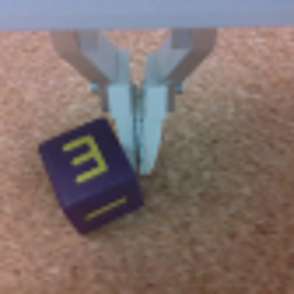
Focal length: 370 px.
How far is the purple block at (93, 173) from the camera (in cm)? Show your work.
Real size ≈ 2.9 cm
Opposite edges: (58, 191), (124, 158)
Size in the image = √((124 − 58)² + (191 − 158)²) = 74 px
Distance = focal length × real size / size in the image = 370 × 2.9 / 74 = 14.5 cm
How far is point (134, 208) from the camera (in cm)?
17.8
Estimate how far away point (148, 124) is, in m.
0.22
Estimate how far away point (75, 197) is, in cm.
14.5
